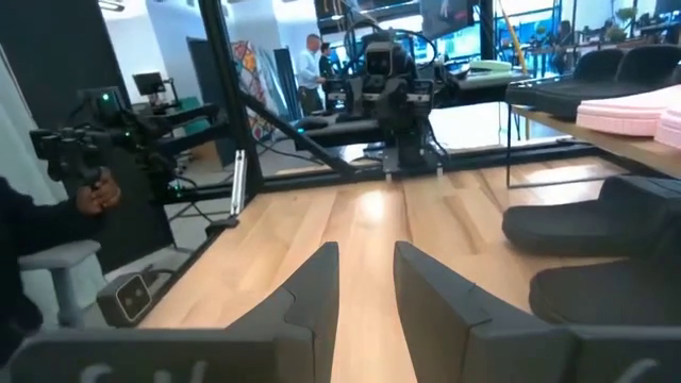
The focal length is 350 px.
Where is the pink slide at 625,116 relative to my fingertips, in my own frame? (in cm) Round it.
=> right: 24 centimetres / up: 1 centimetre / forward: 20 centimetres
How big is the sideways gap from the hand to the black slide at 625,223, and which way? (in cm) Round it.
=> right: 31 centimetres
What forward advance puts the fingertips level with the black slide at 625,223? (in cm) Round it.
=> 25 centimetres
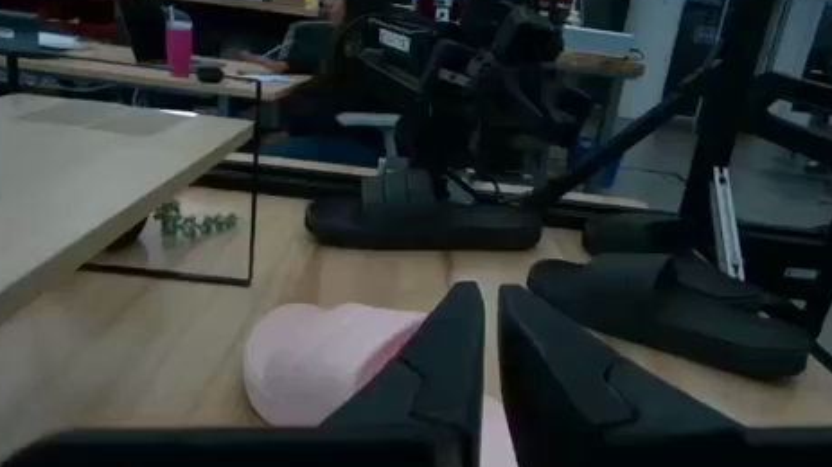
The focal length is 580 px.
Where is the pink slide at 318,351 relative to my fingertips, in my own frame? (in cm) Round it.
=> left: 8 centimetres / down: 15 centimetres / forward: 22 centimetres
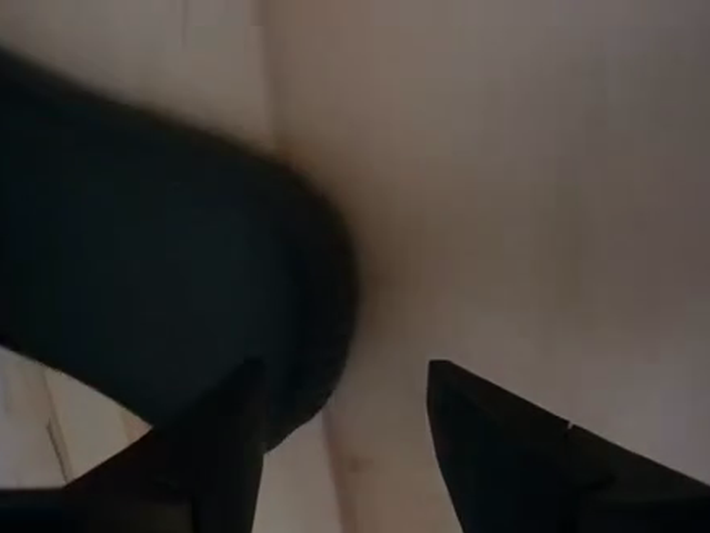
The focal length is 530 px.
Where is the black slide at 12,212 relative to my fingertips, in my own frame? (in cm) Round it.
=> left: 12 centimetres / up: 2 centimetres / forward: 9 centimetres
